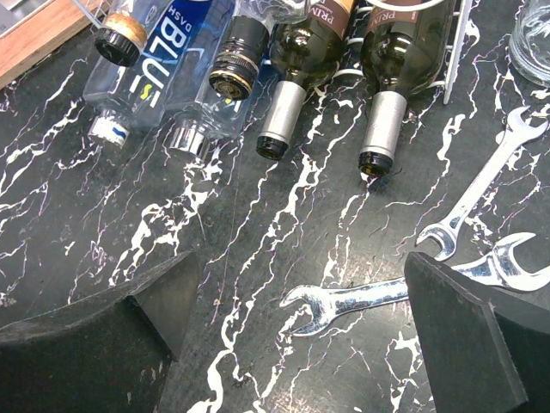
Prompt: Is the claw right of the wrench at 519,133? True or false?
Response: False

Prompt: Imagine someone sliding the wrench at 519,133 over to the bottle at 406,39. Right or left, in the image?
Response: Left

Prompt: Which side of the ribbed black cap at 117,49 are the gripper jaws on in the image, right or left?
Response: Right

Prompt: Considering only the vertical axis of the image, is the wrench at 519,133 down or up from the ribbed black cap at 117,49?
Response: Down

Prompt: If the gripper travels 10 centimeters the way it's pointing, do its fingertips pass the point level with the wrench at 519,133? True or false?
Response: False

